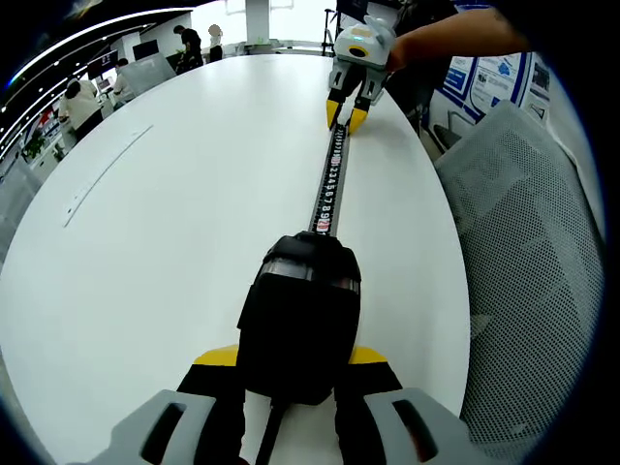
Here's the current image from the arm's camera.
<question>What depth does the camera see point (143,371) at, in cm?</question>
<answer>11.0</answer>
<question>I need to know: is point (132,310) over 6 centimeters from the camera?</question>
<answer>Yes.</answer>
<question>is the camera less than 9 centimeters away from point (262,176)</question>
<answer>No.</answer>
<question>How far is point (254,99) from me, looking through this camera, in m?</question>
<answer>0.370</answer>
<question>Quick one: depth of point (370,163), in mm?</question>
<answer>248</answer>
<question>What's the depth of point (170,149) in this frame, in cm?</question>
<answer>26.0</answer>
